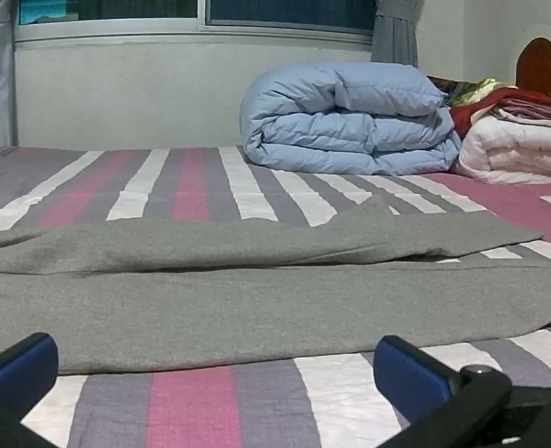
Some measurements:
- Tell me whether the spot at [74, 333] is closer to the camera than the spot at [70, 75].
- Yes
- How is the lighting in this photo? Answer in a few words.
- Fairly even indoor light
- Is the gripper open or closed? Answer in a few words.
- It is open
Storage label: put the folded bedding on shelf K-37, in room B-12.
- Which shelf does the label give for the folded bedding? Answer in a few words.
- Shelf K-37
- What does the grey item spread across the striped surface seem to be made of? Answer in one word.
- Fabric
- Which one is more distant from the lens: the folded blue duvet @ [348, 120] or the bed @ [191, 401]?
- The folded blue duvet
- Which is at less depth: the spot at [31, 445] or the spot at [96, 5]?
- The spot at [31, 445]
